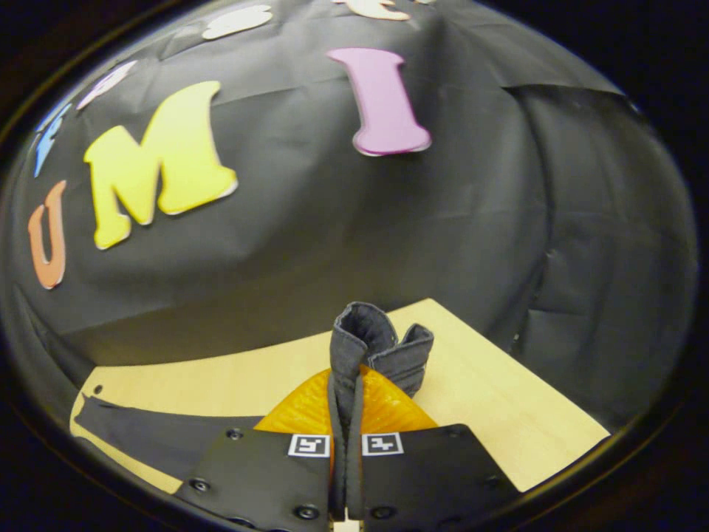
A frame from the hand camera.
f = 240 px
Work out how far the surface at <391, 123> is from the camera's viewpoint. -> ~0.395 m.
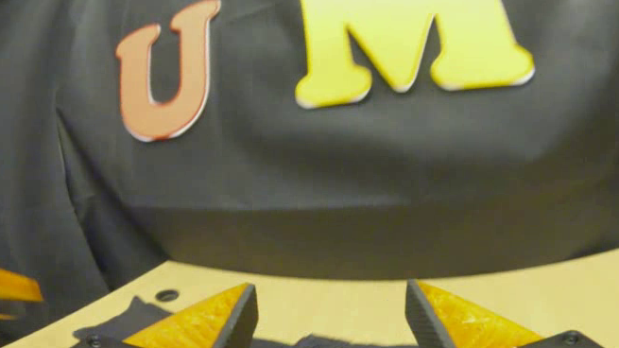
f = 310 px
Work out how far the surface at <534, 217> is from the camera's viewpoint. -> ~0.429 m.
